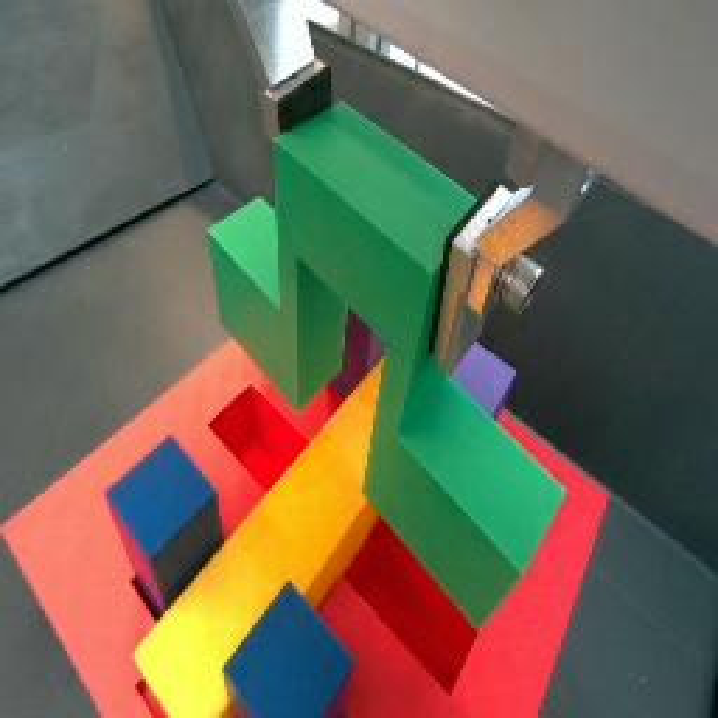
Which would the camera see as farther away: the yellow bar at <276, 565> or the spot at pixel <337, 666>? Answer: The yellow bar at <276, 565>.
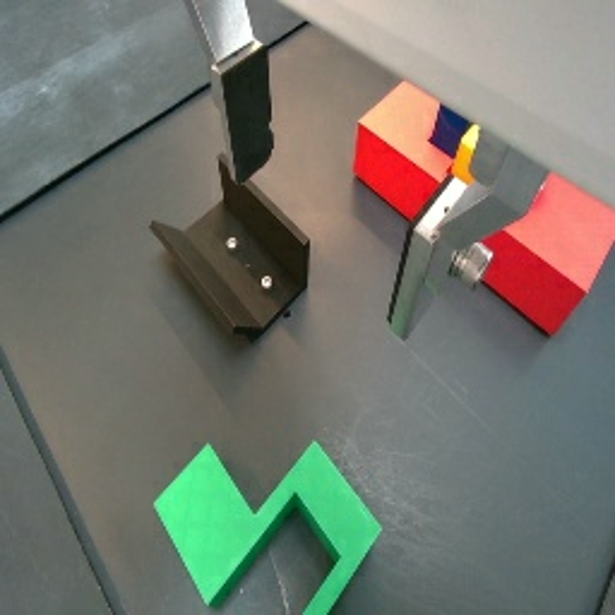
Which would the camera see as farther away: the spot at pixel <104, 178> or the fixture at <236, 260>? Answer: The spot at pixel <104, 178>.
